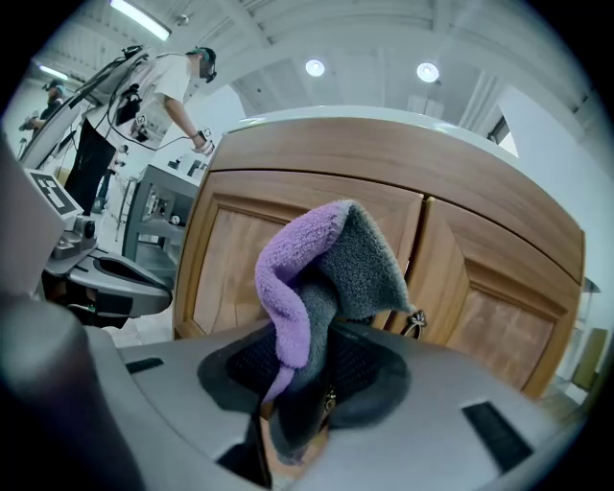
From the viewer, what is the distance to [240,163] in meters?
0.16

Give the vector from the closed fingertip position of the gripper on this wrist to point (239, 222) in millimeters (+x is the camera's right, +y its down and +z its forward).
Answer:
(-70, -83, 49)

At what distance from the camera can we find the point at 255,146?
15.1 centimetres

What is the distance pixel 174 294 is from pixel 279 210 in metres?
0.24

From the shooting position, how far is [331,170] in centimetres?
11.3

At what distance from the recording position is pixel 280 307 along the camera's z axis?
0.241 feet

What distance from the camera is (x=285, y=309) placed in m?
0.07

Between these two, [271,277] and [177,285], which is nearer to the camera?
[271,277]

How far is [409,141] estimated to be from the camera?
0.09 meters

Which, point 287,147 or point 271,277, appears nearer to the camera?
point 271,277

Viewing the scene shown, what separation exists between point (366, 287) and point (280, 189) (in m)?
0.11

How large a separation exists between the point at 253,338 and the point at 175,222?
2.43 metres

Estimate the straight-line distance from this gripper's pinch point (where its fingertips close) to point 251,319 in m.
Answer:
0.06

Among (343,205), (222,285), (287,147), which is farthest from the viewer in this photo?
(222,285)

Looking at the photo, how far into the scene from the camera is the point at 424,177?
0.278ft

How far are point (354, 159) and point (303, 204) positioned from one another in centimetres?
5.8

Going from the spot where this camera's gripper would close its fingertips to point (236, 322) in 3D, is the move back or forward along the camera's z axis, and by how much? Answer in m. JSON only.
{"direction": "forward", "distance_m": 0.037}

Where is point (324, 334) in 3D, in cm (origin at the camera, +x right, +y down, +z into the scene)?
(1.2, 5.5, 8.5)

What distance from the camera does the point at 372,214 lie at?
3.85 inches

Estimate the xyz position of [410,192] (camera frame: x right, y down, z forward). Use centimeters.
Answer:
(7.6, -4.2, 8.8)

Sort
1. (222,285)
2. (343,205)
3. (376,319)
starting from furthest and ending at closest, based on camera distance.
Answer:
(222,285), (376,319), (343,205)

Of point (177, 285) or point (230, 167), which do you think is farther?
point (177, 285)

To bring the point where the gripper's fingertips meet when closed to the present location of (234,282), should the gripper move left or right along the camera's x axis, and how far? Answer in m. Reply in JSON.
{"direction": "left", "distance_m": 0.073}

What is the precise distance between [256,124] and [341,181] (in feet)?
0.53

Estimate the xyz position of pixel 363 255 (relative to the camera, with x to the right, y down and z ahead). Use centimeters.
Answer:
(3.1, 0.4, 7.7)

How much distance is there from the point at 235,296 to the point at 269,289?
0.10 meters

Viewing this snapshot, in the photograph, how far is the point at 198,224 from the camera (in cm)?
17.9
